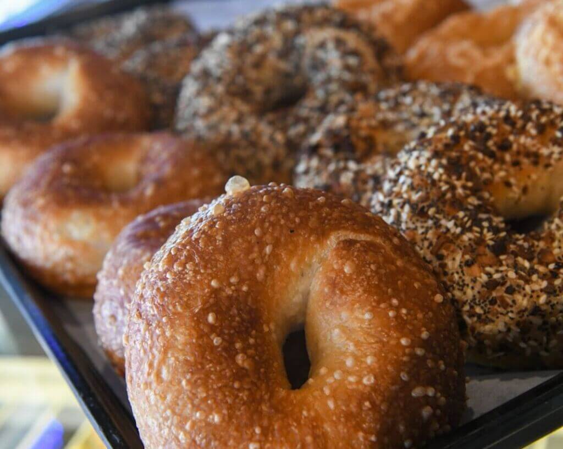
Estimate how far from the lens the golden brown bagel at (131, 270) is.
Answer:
13.4 inches
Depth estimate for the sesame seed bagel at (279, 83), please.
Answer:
18.9 inches
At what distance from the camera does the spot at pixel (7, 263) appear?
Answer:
16.6 inches
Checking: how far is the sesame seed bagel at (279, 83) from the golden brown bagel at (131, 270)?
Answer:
6.8 inches
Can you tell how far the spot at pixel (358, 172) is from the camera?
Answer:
15.3 inches
